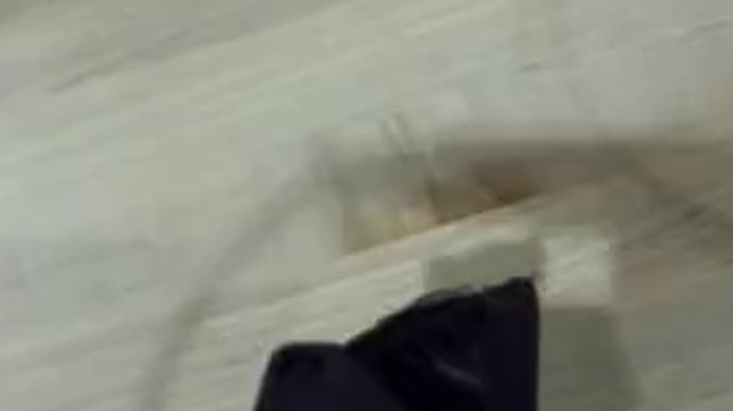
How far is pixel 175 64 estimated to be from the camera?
380 millimetres

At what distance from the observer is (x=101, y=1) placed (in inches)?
15.19

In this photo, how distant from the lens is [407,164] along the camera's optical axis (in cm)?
36.3

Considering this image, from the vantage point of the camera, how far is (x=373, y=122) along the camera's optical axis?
366 millimetres

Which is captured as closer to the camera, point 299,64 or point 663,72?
point 663,72

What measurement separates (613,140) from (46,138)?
0.212 m

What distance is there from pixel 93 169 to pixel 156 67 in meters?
0.045

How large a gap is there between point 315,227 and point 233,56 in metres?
0.071

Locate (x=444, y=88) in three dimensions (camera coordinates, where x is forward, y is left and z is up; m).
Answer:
(0.362, -0.030, 0.044)

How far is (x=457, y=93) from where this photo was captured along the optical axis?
361mm

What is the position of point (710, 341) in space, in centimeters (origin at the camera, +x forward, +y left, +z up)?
(34.0, -12.7, -5.0)

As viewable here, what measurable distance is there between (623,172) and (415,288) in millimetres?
89

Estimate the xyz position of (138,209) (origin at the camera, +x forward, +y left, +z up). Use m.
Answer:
(0.379, 0.083, -0.002)

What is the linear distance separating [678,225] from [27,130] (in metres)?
0.246

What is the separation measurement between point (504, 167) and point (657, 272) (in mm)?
70

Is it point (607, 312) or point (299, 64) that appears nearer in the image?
point (607, 312)

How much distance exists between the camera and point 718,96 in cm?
34.4

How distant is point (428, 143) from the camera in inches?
14.25

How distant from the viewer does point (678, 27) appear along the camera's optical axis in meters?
0.348

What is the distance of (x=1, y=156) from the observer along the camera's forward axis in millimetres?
389
